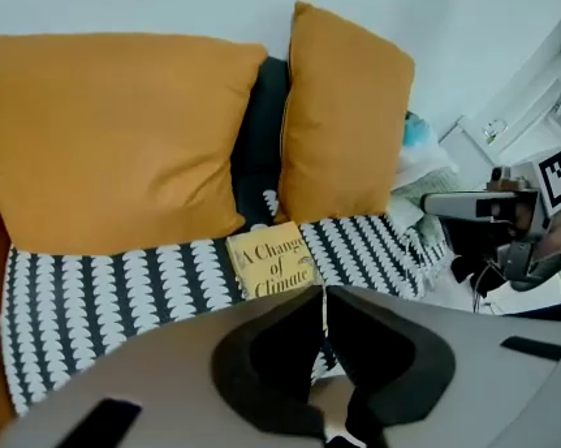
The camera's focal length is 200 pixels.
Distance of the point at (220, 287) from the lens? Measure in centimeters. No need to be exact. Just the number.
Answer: 38
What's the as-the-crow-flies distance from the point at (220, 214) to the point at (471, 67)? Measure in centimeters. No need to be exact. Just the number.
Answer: 122
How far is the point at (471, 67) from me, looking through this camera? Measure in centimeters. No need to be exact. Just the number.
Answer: 46
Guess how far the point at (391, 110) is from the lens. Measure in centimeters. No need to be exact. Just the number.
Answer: 40
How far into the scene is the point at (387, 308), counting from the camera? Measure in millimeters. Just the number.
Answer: 77
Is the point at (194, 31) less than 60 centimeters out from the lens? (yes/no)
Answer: yes
